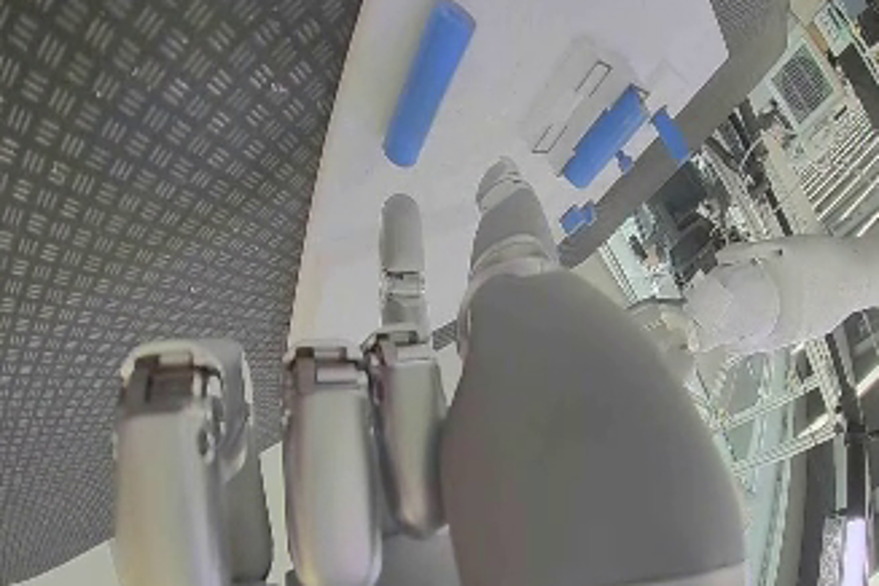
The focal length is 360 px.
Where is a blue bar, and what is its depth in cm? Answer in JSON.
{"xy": [444, 38], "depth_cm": 9.7}
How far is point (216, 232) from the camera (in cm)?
12.0
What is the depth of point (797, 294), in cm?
32.2
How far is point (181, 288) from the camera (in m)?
0.126
